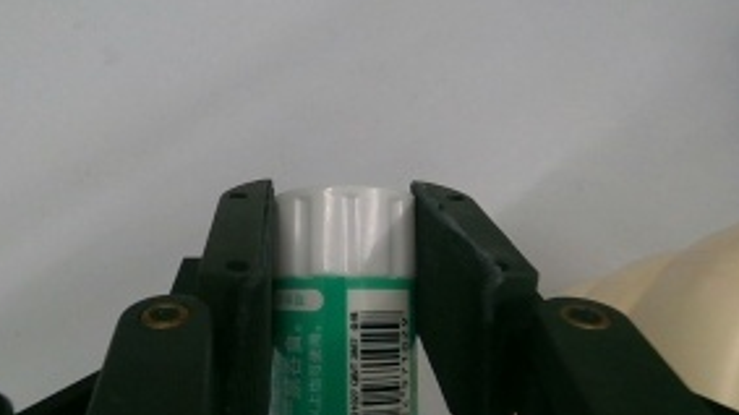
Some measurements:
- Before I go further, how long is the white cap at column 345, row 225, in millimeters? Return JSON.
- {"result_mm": 22}
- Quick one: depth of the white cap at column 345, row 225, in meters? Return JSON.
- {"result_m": 0.089}
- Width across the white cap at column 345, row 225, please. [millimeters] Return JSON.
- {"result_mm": 14}
